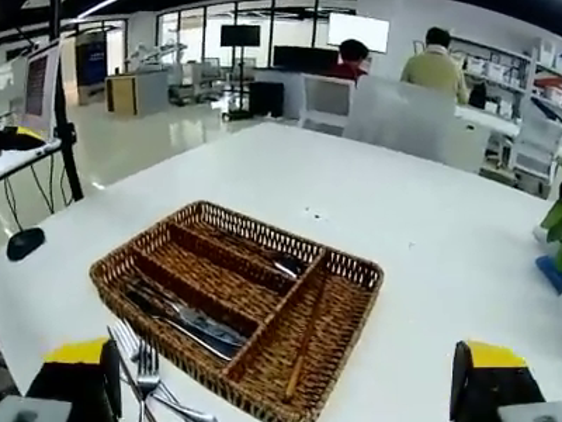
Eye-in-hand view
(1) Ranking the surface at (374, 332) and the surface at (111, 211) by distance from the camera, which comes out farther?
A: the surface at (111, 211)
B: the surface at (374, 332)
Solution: A
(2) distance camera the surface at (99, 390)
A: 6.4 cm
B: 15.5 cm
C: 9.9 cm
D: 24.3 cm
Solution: A
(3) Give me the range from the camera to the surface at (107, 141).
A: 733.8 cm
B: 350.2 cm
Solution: B
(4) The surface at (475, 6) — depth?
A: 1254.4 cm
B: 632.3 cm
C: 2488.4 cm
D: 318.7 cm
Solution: D
